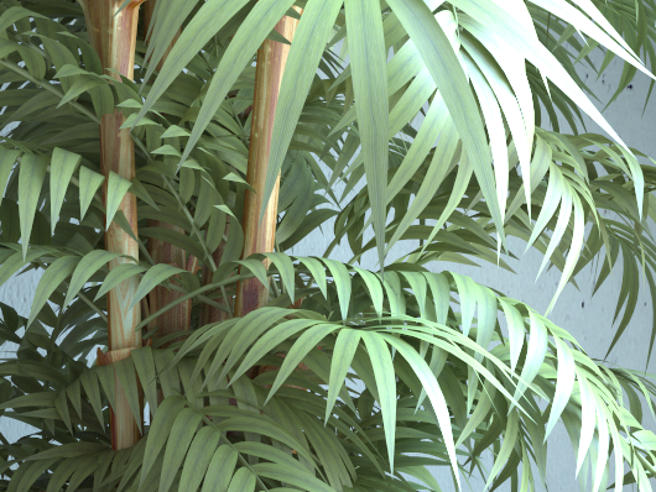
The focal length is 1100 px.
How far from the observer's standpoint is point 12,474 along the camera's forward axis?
2.71 feet

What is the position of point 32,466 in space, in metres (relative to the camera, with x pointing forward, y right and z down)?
(0.74, -0.20, 0.15)

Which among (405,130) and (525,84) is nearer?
(525,84)

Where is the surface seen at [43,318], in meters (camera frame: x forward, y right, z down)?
(0.81, -0.21, 0.05)

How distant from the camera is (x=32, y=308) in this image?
0.68m

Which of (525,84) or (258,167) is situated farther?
(258,167)

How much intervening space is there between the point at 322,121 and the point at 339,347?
1.16 feet

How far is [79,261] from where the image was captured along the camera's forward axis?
0.71 meters

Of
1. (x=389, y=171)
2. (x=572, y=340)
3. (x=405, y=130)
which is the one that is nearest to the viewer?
(x=572, y=340)

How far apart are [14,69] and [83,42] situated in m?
0.05

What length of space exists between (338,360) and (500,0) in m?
0.19

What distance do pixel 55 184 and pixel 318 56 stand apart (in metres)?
0.37

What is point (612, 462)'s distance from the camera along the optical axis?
199 centimetres

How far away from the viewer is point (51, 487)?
731 mm

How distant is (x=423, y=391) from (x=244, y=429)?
0.11m

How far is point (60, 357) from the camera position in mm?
852

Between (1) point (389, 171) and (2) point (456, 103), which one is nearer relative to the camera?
(2) point (456, 103)

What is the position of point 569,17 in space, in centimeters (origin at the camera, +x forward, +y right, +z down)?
(32, 7, -7)

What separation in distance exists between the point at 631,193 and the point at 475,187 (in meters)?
0.13

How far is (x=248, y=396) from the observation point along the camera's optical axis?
2.29 ft

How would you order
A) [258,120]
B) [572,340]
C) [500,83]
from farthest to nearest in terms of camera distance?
[258,120], [572,340], [500,83]

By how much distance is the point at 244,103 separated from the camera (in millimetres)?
842

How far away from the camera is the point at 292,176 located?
2.78 ft
